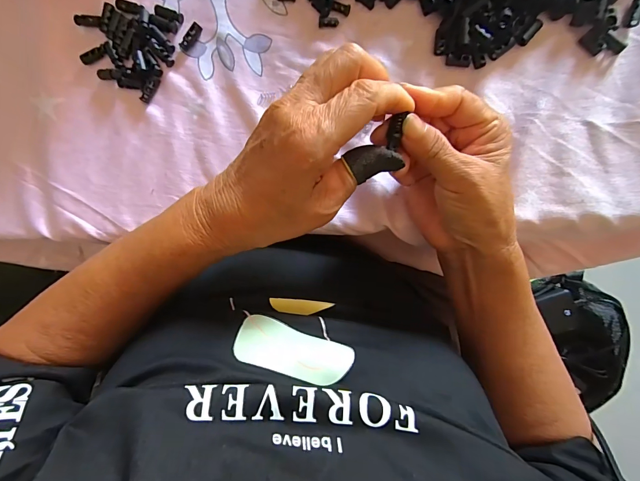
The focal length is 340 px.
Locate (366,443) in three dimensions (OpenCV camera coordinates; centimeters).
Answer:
(2.5, 11.1, 18.3)

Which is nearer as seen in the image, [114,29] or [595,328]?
[114,29]

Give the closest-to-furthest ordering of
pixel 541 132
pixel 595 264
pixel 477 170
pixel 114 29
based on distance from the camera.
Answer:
1. pixel 477 170
2. pixel 541 132
3. pixel 114 29
4. pixel 595 264

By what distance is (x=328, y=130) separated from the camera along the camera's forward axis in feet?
0.59

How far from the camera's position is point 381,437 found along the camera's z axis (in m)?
0.19

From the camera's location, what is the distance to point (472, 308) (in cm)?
27.7

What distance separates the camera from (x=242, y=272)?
28.1 cm

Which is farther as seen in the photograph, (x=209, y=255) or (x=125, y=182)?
(x=125, y=182)

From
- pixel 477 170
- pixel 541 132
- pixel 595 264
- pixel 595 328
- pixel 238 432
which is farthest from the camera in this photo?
pixel 595 328

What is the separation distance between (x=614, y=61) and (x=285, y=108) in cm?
27.0

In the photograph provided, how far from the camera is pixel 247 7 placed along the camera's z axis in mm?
305

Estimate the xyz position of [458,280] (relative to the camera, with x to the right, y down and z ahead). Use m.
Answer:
(0.111, 0.033, 0.278)

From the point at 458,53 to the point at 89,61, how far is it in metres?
0.32

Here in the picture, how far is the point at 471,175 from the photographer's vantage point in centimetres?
21.6

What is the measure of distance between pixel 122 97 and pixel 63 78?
60mm

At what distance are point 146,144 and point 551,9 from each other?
353 millimetres

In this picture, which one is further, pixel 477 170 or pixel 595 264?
pixel 595 264

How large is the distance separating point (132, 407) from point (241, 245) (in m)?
0.11

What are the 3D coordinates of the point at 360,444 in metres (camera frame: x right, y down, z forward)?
(0.022, 0.111, 0.181)

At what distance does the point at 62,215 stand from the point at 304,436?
0.987ft

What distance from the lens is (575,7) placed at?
10.72 inches

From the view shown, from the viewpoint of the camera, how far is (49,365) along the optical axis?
9.27 inches

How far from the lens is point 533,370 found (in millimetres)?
274
